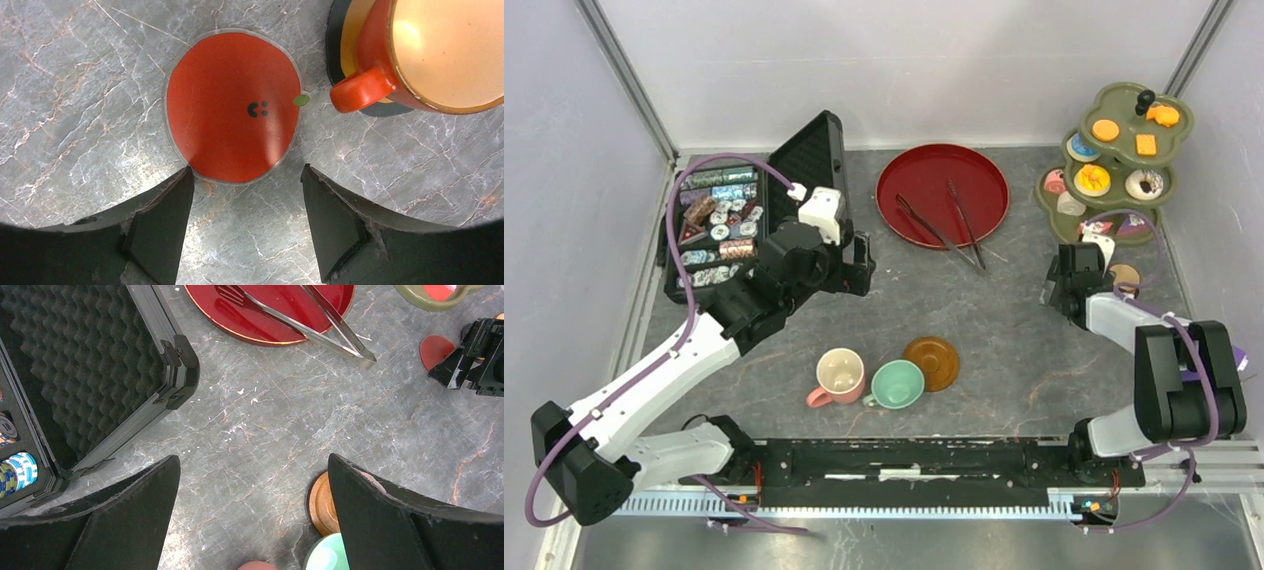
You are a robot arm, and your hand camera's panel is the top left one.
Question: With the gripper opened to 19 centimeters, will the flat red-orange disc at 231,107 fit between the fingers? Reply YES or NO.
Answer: YES

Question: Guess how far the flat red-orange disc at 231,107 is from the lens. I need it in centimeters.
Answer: I'd say 15 centimeters.

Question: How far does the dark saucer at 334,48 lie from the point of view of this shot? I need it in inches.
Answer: Approximately 6 inches.

